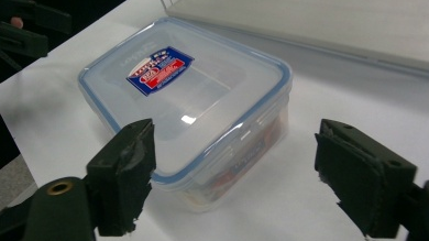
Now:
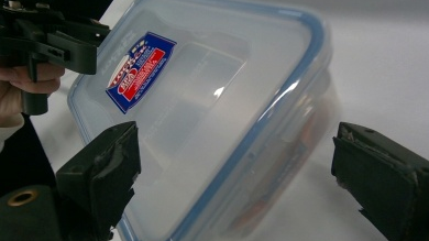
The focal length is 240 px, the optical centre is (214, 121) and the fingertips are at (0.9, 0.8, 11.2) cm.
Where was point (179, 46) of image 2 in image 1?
[196, 62]
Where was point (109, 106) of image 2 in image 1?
[129, 89]
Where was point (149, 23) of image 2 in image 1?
[169, 41]
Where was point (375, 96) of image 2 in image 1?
[308, 124]
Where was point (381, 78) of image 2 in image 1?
[313, 114]
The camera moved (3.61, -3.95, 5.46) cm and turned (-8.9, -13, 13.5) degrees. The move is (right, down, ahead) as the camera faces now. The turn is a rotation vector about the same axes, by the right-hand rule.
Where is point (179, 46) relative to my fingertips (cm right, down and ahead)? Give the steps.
In image 1: (196, 62)
Lens distortion: small
Without the rotation = (196, 62) rotated by (8.9, 13, -13.5) degrees = (232, 20)
Parallax in x = 232 − 179 = 53 px
Pixels from centre = 232 − 214 = 18 px
Depth = (focal length × move right − pixels from centre × move ahead) ÷ parallax = (240 × 3.61 − 18 × 5.46) ÷ 53 = (866.4 − 98.28) ÷ 53 = 768.12 ÷ 53 = 14.5 cm
Right of the camera = (x − centre x) × depth ÷ focal length = (179 − 214) × 14.5 ÷ 240 = -2.1 cm
Down from the camera = (y − centre y) × depth ÷ focal length = (46 − 121) × 14.5 ÷ 240 = -4.5 cm
Offset = (right, down, depth) − fingertips = (-2.1, -4.5, 14.5) − (0.9, 0.8, 11.2) = (-3.0, -5.3, 3.3) cm
Between the fingers? no
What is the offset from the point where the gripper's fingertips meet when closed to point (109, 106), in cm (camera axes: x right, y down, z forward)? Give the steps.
In image 1: (129, 89)
Lens distortion: small
Without the rotation = (129, 89) rotated by (8.9, 13, -13.5) degrees = (176, 67)
Parallax in x = 176 − 109 = 67 px
Pixels from centre = 176 − 214 = -38 px
Depth = (focal length × move right − pixels from centre × move ahead) ÷ parallax = (240 × 3.61 − (-38) × 5.46) ÷ 67 = (866.4 − (-207.48)) ÷ 67 = 1073.88 ÷ 67 = 16.0 cm
Right of the camera = (x − centre x) × depth ÷ focal length = (109 − 214) × 16.0 ÷ 240 = -7.0 cm
Down from the camera = (y − centre y) × depth ÷ focal length = (106 − 121) × 16.0 ÷ 240 = -1.0 cm
Offset = (right, down, depth) − fingertips = (-7.0, -1.0, 16.0) − (0.9, 0.8, 11.2) = (-7.9, -1.8, 4.8) cm
Between the fingers? no
